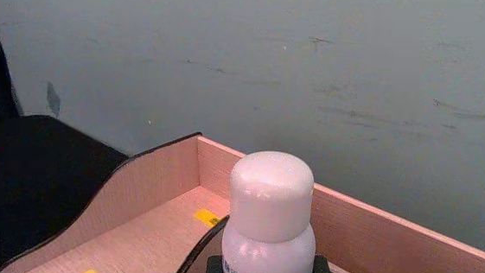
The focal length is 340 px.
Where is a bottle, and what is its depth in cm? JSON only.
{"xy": [267, 236], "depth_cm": 13.3}
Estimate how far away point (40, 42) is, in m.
0.651
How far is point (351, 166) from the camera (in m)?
0.324
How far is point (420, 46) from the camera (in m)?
0.250
